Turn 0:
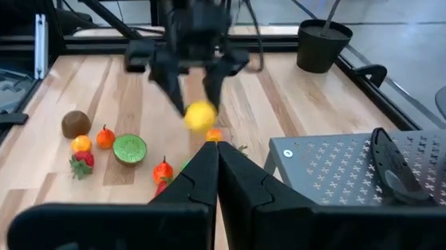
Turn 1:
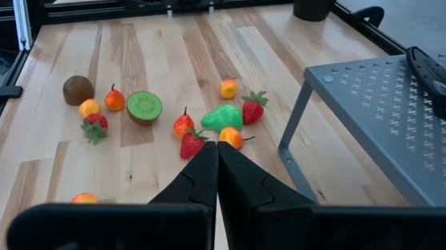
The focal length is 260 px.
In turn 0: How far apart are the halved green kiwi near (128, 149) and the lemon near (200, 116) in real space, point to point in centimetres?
13.8 centimeters.
